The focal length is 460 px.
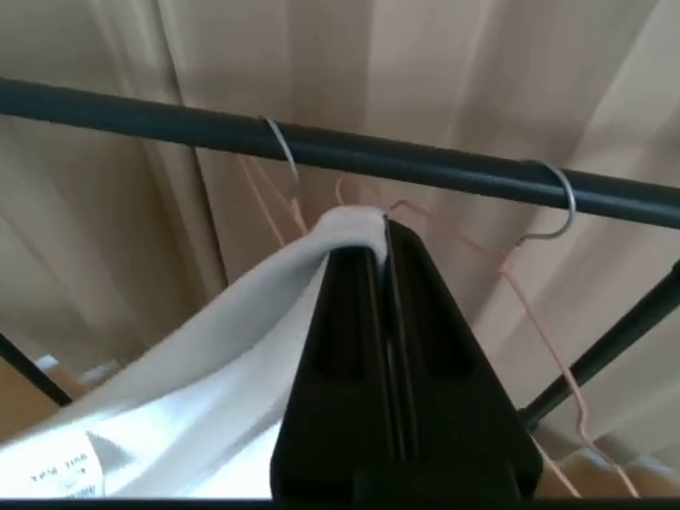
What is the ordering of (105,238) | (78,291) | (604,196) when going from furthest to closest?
1. (78,291)
2. (105,238)
3. (604,196)

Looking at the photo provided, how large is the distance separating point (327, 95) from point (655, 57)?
27.5 cm

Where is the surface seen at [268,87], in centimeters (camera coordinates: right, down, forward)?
(-7.1, -16.8, 45.7)

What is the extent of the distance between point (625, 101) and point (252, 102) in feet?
1.128

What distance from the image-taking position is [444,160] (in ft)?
0.813

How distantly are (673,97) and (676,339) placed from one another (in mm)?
449

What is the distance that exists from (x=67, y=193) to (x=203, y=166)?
0.253 m

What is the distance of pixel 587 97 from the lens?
0.383 metres

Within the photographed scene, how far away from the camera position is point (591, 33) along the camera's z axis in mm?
352

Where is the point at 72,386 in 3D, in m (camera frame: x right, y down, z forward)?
(-0.790, 0.388, 1.349)

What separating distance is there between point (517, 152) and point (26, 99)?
16.24 inches

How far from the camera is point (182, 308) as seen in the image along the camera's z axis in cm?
92.8

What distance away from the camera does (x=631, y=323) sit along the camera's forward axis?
332mm

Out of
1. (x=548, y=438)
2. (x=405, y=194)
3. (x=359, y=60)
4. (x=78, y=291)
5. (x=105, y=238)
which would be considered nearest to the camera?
(x=359, y=60)

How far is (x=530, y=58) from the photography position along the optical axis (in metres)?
0.398

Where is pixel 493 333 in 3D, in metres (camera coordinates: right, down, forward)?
(0.266, 0.136, 0.791)

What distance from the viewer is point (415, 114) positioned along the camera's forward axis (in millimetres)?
459

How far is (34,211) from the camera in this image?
0.700m

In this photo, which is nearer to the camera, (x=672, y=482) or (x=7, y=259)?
(x=7, y=259)

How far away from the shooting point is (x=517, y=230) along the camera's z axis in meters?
0.543

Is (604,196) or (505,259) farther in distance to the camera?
(505,259)

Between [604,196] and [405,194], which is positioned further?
[405,194]

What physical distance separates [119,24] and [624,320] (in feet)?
1.605
